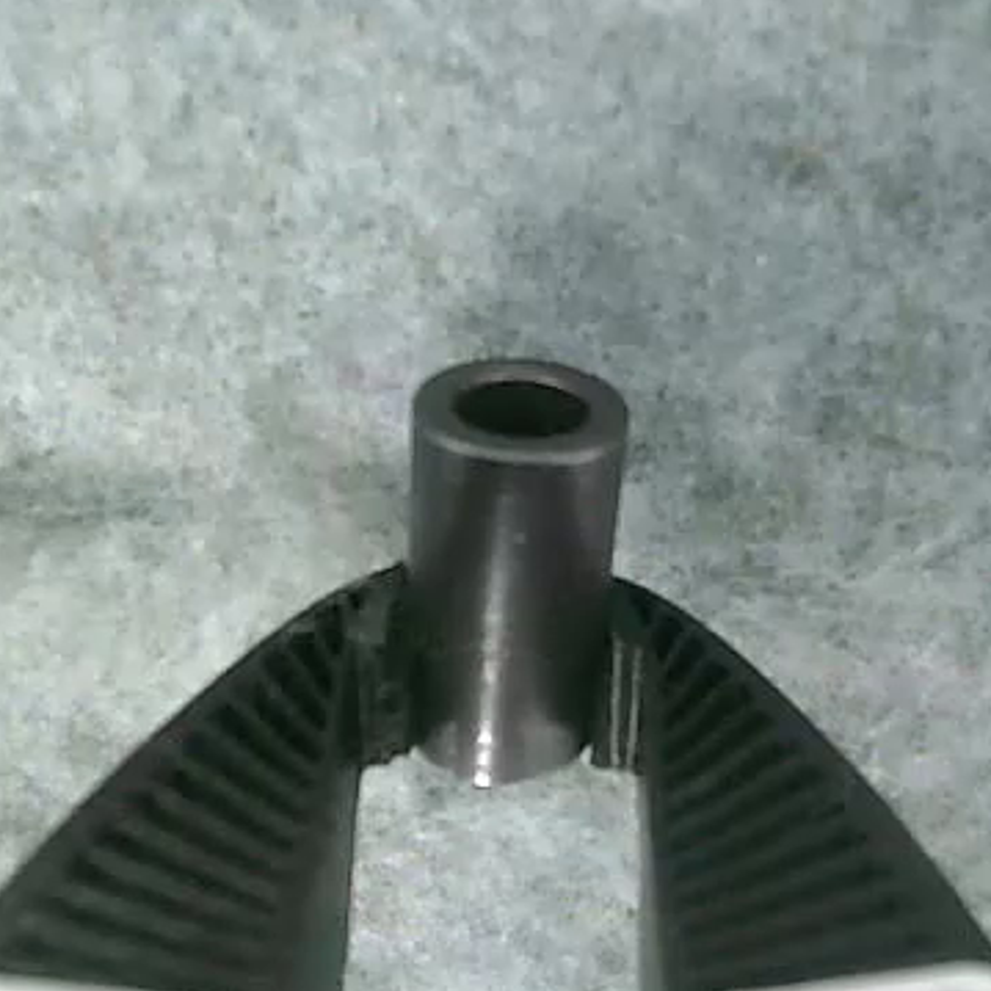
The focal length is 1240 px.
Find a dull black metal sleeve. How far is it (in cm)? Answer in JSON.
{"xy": [531, 619], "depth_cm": 11.0}
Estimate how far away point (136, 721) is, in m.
0.15
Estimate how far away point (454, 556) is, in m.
0.11
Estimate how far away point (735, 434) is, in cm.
13.4
